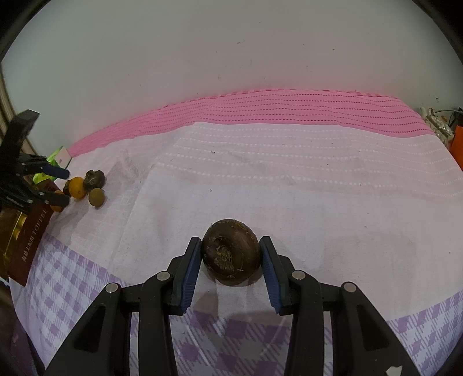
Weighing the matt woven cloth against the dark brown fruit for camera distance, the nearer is the dark brown fruit.
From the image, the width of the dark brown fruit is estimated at 36 mm.
